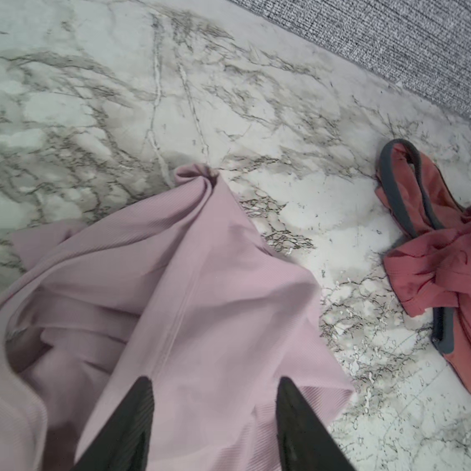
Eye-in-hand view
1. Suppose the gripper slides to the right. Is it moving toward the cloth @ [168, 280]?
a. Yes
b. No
b.
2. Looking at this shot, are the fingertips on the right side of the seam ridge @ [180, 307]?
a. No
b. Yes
b.
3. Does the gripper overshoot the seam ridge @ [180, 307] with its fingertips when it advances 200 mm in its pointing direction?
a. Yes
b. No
a.
